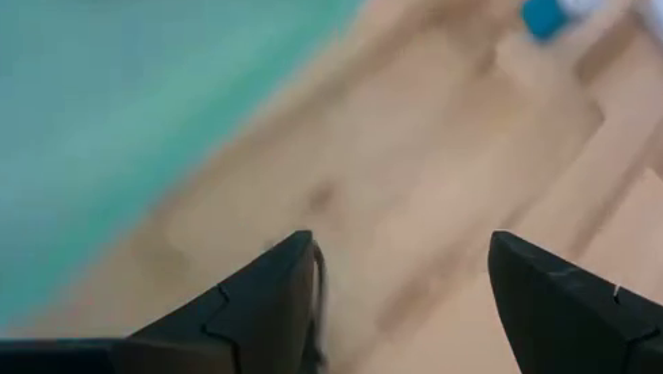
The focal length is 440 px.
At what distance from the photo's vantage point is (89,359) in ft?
0.120

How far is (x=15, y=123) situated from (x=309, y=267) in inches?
6.86

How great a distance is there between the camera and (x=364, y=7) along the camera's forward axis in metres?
0.263

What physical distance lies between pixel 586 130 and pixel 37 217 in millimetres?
321

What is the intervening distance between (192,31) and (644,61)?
33.3cm

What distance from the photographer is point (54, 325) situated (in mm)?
187

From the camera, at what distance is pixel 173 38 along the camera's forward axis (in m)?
0.227

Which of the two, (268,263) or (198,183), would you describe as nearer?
(268,263)

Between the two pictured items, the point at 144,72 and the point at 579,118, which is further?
the point at 579,118

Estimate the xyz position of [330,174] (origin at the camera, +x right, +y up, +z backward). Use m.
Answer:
(0.000, 0.007, -0.234)

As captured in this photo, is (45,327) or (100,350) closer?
(100,350)

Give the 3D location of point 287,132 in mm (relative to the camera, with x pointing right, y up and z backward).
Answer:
(-23, 29, -233)

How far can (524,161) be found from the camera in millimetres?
270

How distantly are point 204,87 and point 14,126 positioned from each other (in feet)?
0.271

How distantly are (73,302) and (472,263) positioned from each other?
7.69 inches

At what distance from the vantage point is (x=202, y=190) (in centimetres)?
21.5

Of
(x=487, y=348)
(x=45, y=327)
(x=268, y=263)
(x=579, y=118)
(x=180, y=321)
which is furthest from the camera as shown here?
(x=579, y=118)

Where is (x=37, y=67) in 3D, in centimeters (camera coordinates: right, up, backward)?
(-13.4, 5.5, -20.8)

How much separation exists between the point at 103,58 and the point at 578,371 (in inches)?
9.02

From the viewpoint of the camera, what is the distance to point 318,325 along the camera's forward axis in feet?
0.706

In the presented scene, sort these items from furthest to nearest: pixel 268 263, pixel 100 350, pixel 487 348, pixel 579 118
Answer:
pixel 579 118 → pixel 487 348 → pixel 268 263 → pixel 100 350

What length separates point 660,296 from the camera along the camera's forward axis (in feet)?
0.905

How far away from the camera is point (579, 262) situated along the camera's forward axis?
265mm
